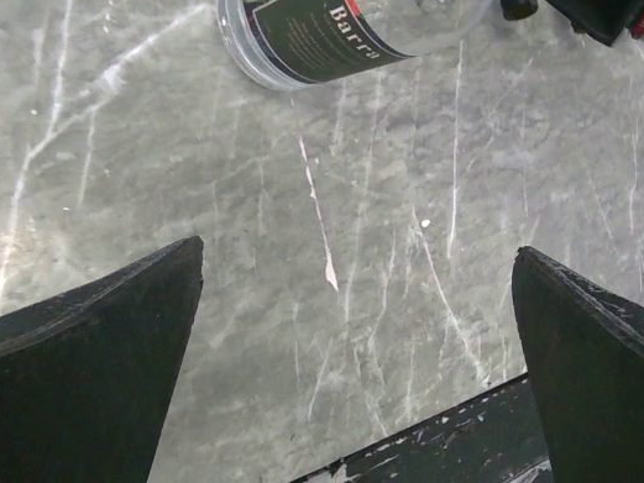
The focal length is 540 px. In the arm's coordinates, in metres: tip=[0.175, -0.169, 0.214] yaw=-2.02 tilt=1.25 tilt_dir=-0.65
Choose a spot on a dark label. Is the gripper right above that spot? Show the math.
Dark label: at (315, 37)
Where the gripper would land: (196, 305)
Offset right in the image ≈ 0.026 m
Offset up in the image ≈ 0.136 m
Image right, in the arm's axes = (cos(yaw), sin(yaw)) = (cos(-2.02), sin(-2.02)) = (-0.434, -0.901)
Image up, in the arm's axes = (-sin(yaw), cos(yaw)) = (0.901, -0.434)
Move = offset right × image right + offset up × image up = 0.026 × (-0.434, -0.901) + 0.136 × (0.901, -0.434) = (0.111, -0.082) m
Target = tip + move = (0.175, -0.169) + (0.111, -0.082) = (0.286, -0.251) m
Distance to move = √(0.111² + (-0.082)²) = 0.138 m
Lined up (within 0.02 m)? 0.138 ≥ 0.02, so no
